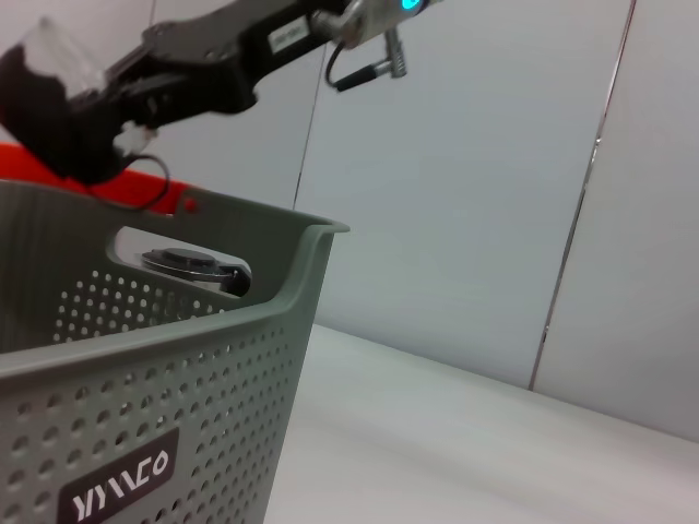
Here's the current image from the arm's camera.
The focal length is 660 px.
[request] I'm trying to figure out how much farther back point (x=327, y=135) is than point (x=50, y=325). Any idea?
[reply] 0.486 m.
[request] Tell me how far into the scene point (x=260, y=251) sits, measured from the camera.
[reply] 0.408 m.
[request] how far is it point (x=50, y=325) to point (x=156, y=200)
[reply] 0.117 m.
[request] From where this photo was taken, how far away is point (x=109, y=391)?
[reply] 0.211 m.
